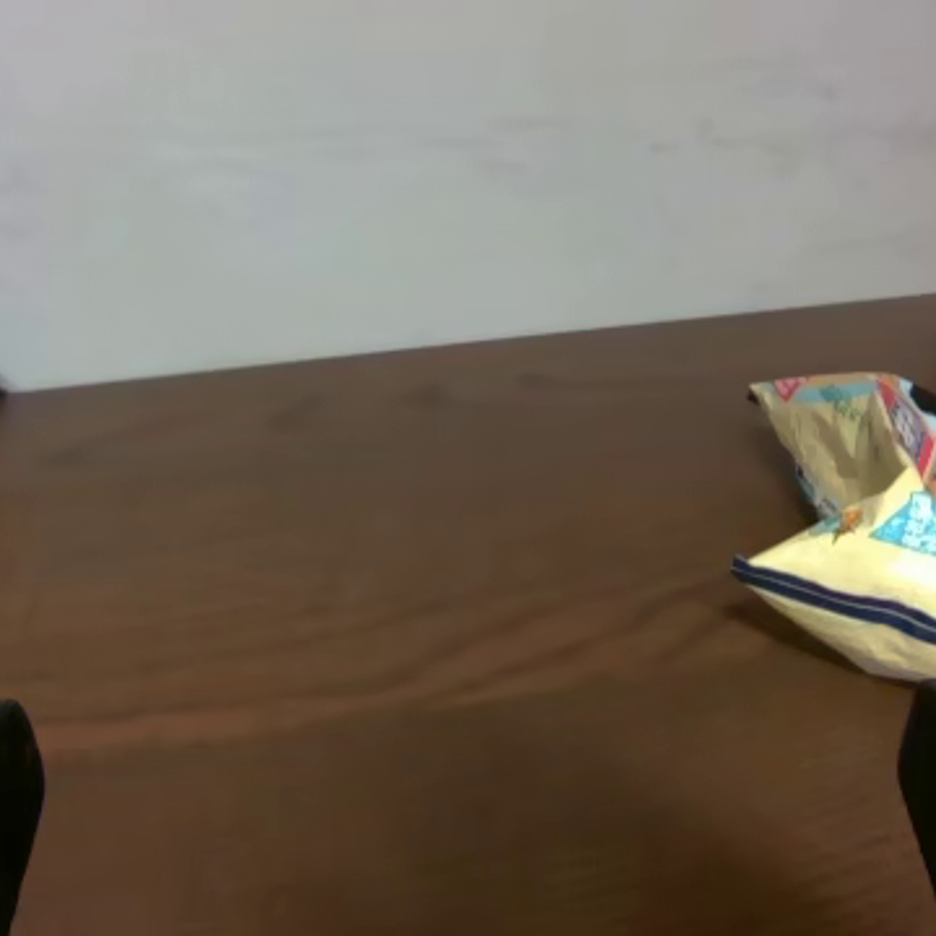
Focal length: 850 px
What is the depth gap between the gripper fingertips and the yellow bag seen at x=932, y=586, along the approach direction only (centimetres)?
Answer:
That'd be 16.6 centimeters.
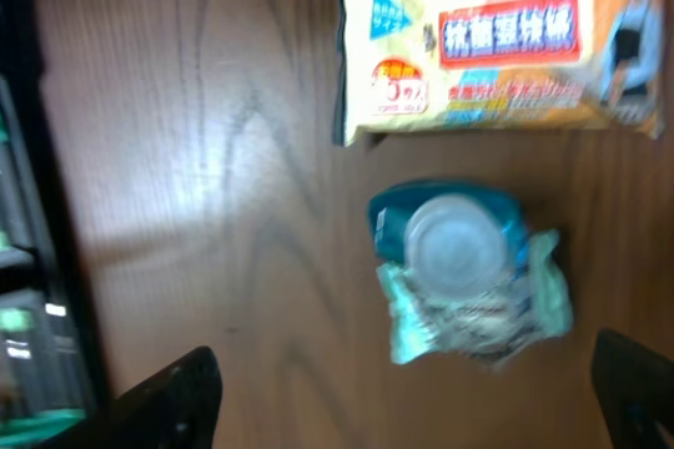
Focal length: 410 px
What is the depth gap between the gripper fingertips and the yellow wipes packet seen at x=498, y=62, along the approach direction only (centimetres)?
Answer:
That'd be 18.8 centimeters.
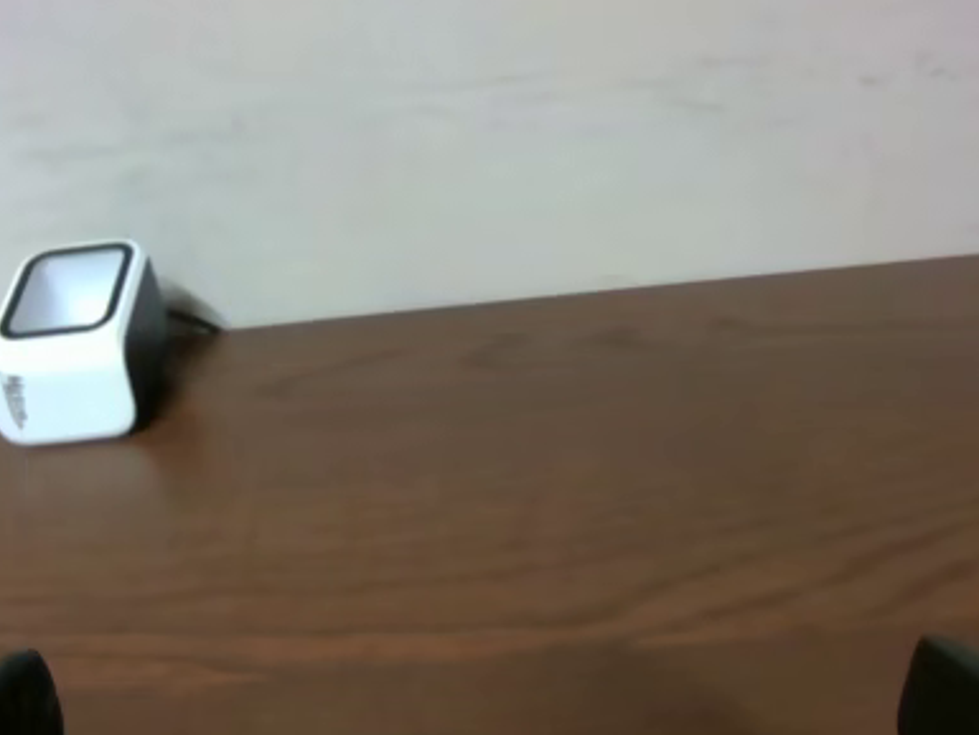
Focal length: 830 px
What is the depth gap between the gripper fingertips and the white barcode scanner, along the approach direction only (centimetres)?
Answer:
That'd be 35.7 centimeters.
